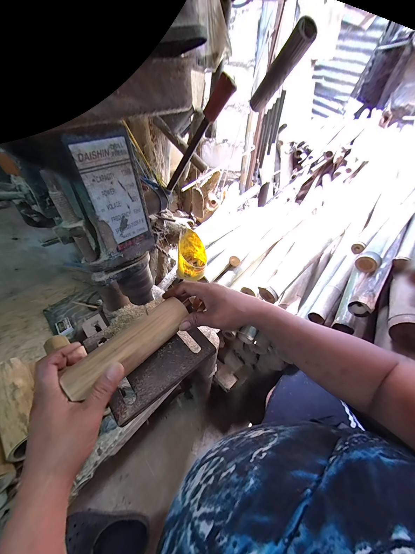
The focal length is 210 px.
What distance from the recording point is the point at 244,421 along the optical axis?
2.978ft

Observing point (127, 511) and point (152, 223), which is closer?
point (152, 223)

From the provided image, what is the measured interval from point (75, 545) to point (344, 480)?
2.776ft

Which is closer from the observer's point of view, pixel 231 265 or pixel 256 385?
pixel 231 265

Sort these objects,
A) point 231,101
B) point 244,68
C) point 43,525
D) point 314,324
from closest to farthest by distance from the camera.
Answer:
point 43,525, point 314,324, point 244,68, point 231,101

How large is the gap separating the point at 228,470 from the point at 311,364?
0.191 meters

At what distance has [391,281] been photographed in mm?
585

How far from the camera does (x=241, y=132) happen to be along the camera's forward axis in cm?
164.2

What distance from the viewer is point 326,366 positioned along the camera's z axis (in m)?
0.313

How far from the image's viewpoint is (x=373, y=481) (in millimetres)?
198

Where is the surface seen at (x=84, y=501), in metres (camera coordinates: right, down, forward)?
(-0.416, 0.758, 0.696)

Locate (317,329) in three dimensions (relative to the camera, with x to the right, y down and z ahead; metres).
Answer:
(0.177, 0.084, 0.331)

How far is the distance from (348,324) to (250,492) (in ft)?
1.407

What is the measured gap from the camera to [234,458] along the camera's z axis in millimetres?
294

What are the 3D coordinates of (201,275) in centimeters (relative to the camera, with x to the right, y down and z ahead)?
(-2.0, -0.4, 66.0)

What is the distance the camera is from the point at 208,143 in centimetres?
182.8

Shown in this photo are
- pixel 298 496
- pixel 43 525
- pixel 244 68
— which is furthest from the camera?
pixel 244 68

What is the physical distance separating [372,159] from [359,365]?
1.697 meters

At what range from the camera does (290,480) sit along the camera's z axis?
0.243 m

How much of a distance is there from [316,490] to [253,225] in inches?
53.07

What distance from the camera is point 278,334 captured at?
0.333 metres

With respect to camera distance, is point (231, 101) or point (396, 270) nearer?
point (396, 270)

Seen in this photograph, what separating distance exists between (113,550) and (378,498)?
83.6cm
